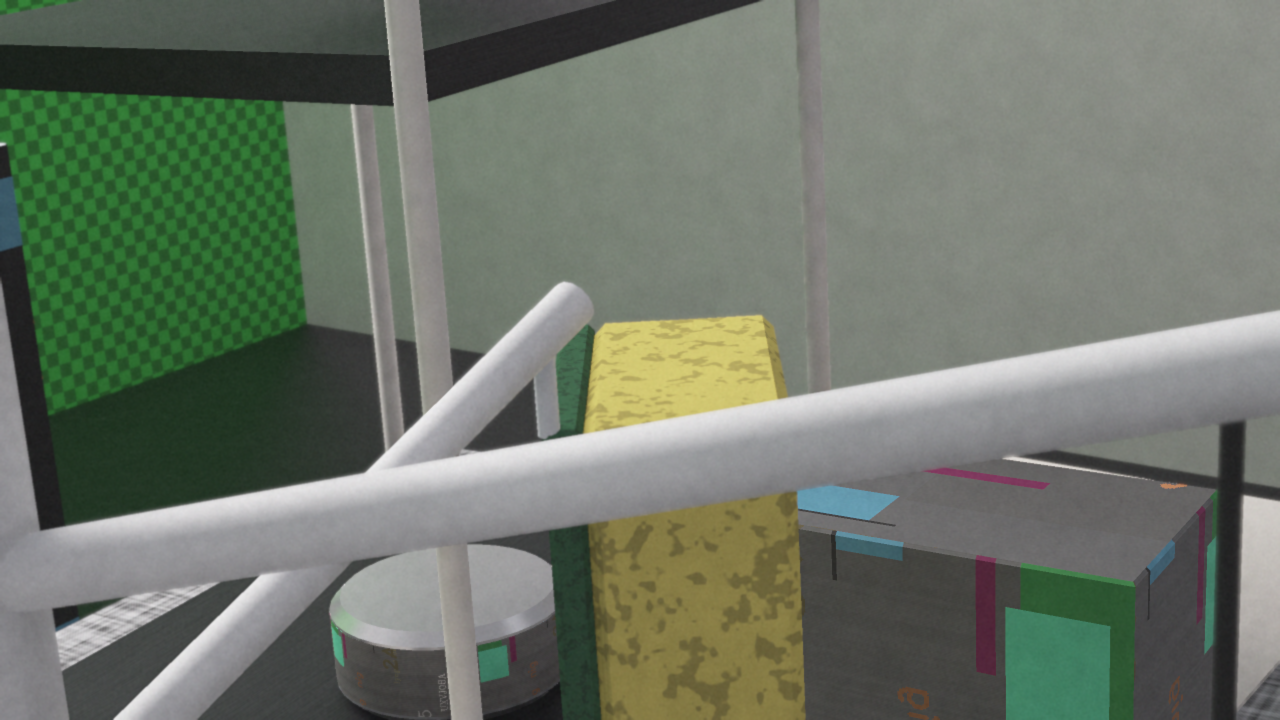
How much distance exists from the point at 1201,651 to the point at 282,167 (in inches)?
153.13

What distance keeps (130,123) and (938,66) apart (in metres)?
1.606

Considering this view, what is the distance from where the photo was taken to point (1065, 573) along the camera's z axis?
1.404 ft

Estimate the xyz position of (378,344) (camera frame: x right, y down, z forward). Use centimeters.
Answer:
(-11.7, -0.7, 89.8)

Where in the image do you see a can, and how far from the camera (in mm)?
(409, 634), 677 mm

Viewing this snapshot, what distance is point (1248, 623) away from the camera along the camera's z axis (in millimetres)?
759

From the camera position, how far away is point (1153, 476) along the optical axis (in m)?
3.181

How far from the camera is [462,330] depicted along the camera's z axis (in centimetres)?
407.0

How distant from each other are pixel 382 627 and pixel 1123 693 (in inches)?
12.54

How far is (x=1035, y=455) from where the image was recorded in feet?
10.838

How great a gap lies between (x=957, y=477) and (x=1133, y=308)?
2.779m

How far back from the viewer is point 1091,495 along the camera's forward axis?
0.469 meters

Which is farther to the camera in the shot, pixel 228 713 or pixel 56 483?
pixel 56 483

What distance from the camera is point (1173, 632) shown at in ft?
1.468

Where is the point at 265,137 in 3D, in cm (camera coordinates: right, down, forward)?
(-78.3, -46.5, 417.6)

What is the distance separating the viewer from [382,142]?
406.1 cm

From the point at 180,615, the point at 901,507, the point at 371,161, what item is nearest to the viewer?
the point at 901,507

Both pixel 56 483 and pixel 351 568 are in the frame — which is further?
pixel 56 483
